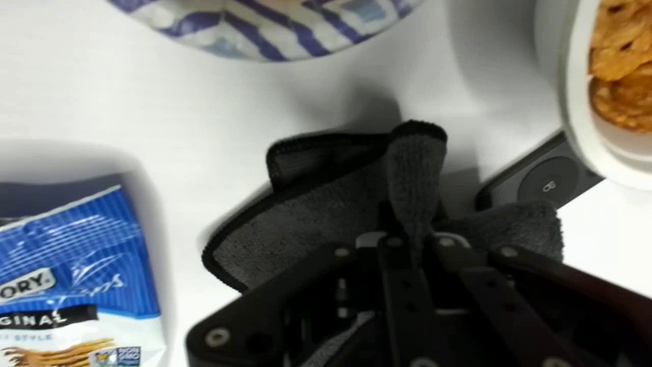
[request] Distance of the blue snack bag at pixel <76, 255> from the lens?
[reply] From where the picture was taken, the blue snack bag at pixel <76, 255> is about 0.17 m away.
[request] Distance of point <278, 331> from the lens?
[reply] From where the picture was taken, point <278, 331> is about 0.09 m away.
[request] Distance of the towel at pixel <316, 213> from the lens?
[reply] From where the picture was taken, the towel at pixel <316, 213> is about 0.18 m away.
[request] Distance of point <37, 19> from the lens?
[reply] From where the picture was taken, point <37, 19> is about 0.14 m away.
[request] Distance of point <221, 195> from the lens?
[reply] From where the picture was taken, point <221, 195> is about 0.19 m away.
[request] Distance of point <607, 144> from the lens?
[reply] From where the picture was taken, point <607, 144> is about 0.15 m away.
[request] Who's closer to the camera, point <469, 73> or point <507, 330>?
[reply] Depth-wise, of point <469, 73> and point <507, 330>, the nearer is point <507, 330>.
[request] camera to point <489, 102> distance pls
[reply] The camera sees point <489, 102> at a depth of 0.19 m.
